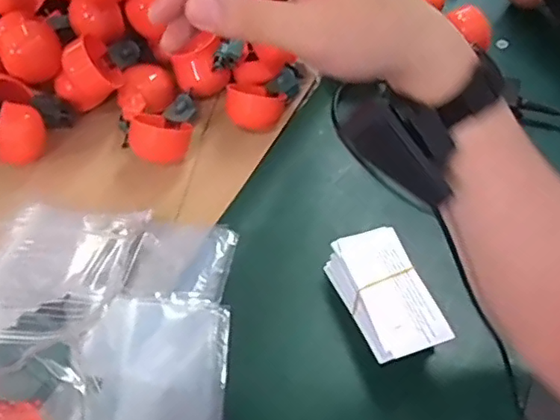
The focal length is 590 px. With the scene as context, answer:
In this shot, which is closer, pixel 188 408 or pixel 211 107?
pixel 188 408

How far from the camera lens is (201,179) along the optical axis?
1.970ft

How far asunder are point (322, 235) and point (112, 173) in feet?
0.74

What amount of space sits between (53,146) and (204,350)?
0.963 ft

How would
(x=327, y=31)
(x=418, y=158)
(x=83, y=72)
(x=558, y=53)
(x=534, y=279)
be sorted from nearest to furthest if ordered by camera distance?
1. (x=327, y=31)
2. (x=418, y=158)
3. (x=534, y=279)
4. (x=83, y=72)
5. (x=558, y=53)

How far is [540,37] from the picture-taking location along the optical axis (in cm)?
77.7

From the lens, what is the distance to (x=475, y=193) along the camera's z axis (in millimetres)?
342

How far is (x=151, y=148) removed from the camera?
587 millimetres

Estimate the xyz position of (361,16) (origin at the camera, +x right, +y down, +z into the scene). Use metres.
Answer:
(0.040, -0.094, 0.287)

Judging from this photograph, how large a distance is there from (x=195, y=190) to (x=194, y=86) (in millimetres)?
129

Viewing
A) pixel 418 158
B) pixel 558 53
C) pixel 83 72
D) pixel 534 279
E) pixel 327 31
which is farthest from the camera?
pixel 558 53

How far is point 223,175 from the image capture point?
0.60 meters

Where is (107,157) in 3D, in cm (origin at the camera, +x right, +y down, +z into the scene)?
(-18.2, -5.5, 62.2)

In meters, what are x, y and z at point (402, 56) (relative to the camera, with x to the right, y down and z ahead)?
(0.062, -0.078, 0.301)

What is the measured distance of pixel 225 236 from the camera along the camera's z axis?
0.55 metres

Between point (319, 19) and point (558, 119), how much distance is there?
452mm

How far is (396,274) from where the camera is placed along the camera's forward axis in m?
0.48

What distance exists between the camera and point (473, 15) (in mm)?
671

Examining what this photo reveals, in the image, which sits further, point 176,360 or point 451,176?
point 176,360

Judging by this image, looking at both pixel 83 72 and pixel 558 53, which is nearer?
pixel 83 72

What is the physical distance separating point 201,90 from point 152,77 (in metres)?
0.06

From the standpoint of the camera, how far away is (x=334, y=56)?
0.940 feet

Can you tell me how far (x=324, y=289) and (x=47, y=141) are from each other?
13.23 inches
